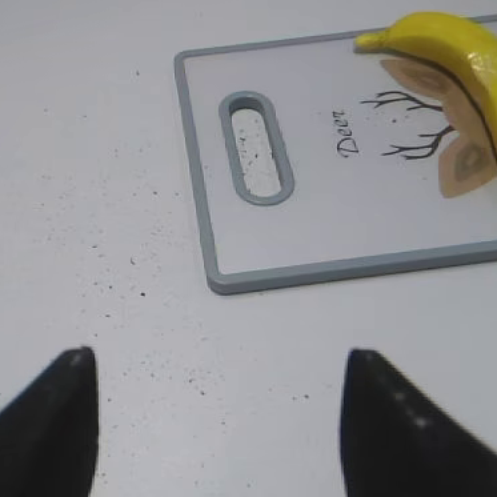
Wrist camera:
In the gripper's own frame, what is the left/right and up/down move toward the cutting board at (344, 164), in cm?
right: 8.8, then down: 4.6
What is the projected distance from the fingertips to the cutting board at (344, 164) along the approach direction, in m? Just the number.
0.333
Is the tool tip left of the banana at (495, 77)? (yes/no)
Yes.
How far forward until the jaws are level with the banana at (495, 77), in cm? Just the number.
35.5
